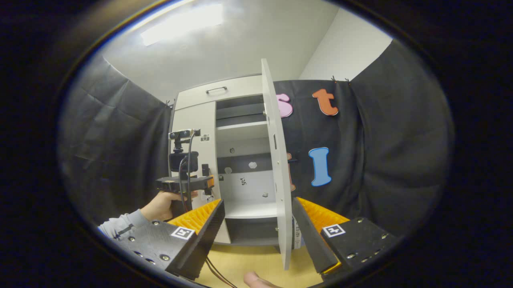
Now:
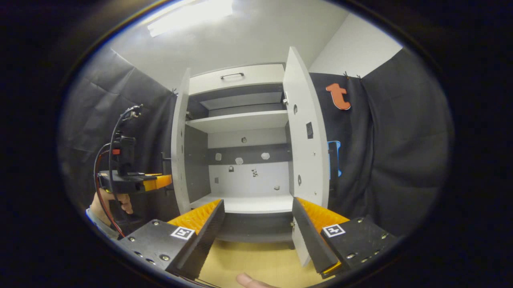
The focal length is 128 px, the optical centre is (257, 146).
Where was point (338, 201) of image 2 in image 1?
[330, 205]
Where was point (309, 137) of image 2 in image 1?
[275, 147]
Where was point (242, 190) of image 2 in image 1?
[231, 197]
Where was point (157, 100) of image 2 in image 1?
[152, 112]
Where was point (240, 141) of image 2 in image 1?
[228, 151]
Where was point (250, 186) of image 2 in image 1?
[239, 193]
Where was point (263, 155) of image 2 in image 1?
[250, 164]
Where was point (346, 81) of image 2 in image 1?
[334, 86]
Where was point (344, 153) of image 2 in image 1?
[334, 158]
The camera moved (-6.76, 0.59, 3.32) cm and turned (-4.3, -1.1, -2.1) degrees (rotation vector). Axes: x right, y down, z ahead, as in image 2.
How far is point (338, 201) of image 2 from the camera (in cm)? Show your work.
Same point in image 1: (330, 205)
Lens distortion: too large to triangulate
Depth by eye ≈ 75.4 cm
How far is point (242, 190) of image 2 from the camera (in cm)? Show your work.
Same point in image 1: (231, 197)
Lens distortion: too large to triangulate
Depth by eye ≈ 80.5 cm
